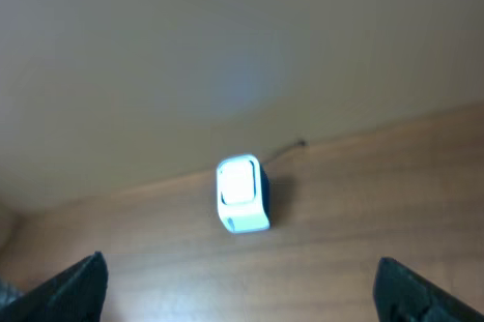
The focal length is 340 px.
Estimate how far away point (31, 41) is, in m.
0.581
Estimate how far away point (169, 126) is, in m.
0.712
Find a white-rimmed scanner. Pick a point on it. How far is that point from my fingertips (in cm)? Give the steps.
Where the fingertips would meet: at (239, 272), depth ~ 9.5 cm
White-rimmed scanner: at (242, 181), depth ~ 62.8 cm
Ahead = object depth - fingertip depth = 62.8 - 9.5 = 53.3 cm
Right of the fingertips ~ 0.3 cm
Down from the fingertips ~ 2.6 cm
Straight-line distance = sqrt(ahead**2 + right**2 + down**2) = sqrt(53.3**2 + 0.3**2 + 2.6**2) = 53.4 cm
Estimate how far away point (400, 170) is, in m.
0.592
